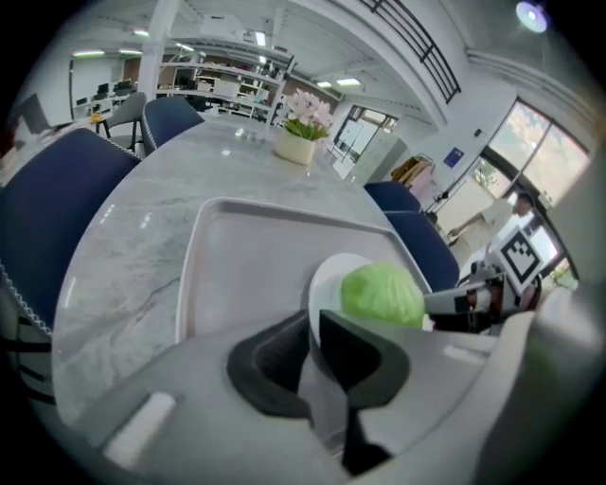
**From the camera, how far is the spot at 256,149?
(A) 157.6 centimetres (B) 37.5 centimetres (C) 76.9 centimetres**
B

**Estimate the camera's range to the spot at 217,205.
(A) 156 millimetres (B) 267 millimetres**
A

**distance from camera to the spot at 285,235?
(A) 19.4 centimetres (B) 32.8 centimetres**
A

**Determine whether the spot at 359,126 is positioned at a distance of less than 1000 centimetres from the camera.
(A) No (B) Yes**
B

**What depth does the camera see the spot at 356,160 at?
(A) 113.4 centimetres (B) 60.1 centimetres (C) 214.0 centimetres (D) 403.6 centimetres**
D

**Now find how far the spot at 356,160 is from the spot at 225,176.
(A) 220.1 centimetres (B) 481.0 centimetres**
B

